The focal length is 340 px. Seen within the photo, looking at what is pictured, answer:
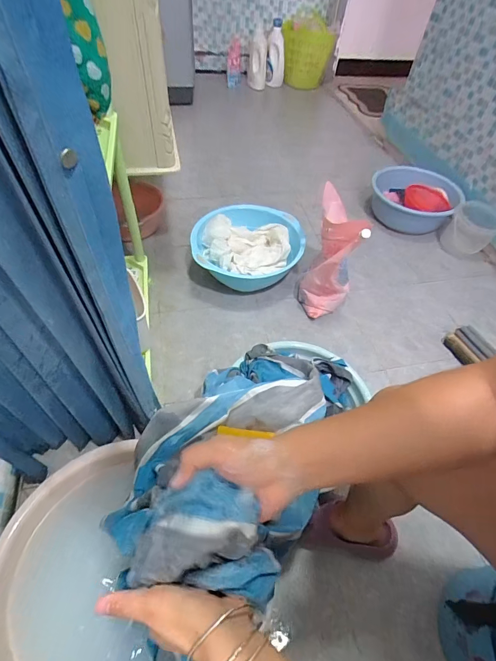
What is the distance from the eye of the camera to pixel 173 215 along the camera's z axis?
132.6 centimetres

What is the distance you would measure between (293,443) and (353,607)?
0.537 metres

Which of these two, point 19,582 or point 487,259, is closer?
point 19,582

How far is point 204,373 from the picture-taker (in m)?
0.905

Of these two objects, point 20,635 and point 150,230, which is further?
point 150,230

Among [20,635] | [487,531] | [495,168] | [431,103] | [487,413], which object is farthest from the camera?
[431,103]

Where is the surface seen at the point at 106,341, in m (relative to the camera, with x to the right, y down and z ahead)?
(-0.199, 0.015, 0.476)

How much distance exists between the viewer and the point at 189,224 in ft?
4.436

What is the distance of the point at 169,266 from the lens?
45.12 inches

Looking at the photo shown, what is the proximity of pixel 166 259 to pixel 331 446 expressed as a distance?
0.989 metres

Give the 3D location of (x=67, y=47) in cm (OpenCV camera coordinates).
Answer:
(-14.8, -23.1, 27.7)

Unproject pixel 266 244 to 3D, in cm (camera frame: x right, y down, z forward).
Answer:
(6.1, -28.8, 113.5)

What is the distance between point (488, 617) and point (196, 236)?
1.036m

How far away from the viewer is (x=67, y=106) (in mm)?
289

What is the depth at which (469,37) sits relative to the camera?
1.134m

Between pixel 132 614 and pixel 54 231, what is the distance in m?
0.350

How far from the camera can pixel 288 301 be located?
106.1cm

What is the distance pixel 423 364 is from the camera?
96.3 centimetres

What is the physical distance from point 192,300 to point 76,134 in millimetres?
765

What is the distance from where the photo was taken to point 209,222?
1087 millimetres

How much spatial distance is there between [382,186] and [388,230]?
242 mm

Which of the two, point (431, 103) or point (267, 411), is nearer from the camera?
point (267, 411)

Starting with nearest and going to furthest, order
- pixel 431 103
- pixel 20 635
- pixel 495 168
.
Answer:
pixel 20 635 → pixel 495 168 → pixel 431 103
